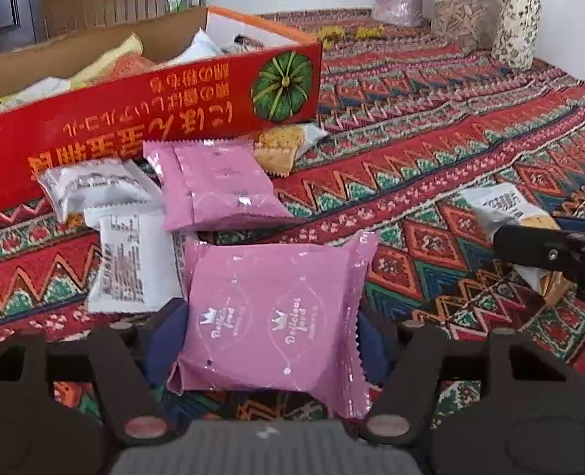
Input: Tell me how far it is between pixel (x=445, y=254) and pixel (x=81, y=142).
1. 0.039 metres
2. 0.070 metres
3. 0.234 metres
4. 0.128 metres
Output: 3.
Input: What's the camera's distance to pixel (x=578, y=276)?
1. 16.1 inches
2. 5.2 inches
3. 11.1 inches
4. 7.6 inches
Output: 2.
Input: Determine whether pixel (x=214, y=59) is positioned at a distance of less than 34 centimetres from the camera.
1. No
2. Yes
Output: 2.
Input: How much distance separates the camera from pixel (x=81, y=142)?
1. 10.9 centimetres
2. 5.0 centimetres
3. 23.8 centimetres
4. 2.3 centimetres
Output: 3.
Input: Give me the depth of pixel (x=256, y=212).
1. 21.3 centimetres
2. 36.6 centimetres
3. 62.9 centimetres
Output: 1.
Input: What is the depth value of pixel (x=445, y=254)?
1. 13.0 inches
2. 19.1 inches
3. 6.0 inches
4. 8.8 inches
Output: 4.
